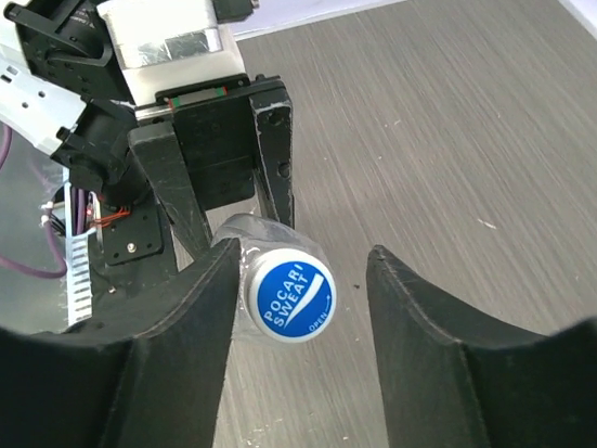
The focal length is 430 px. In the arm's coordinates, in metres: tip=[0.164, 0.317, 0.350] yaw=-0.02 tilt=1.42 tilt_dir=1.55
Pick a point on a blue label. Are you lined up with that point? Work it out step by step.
Blue label: at (294, 296)
Going straight down, the gripper lands at: (315, 386)
Offset right in the image ≈ -0.002 m
Offset up in the image ≈ -0.020 m (as if seen from straight overhead; perspective puts the point's pixel above the landing spot)
Image right, in the arm's axes = (cos(yaw), sin(yaw)) = (cos(-0.02), sin(-0.02)) = (1.000, -0.020)
Image up, in the arm's axes = (-sin(yaw), cos(yaw)) = (0.020, 1.000)
Move = offset right · image right + offset up · image up = -0.002 · (1.000, -0.020) + (-0.020) · (0.020, 1.000) = (-0.002, -0.020) m
New position = tip + move = (0.164, 0.317) + (-0.002, -0.020) = (0.162, 0.297) m
Length of the move = √((-0.002)² + (-0.020)²) = 0.02010 m
Lined up (within 0.02 m)? 0.02010 ≥ 0.02, so no
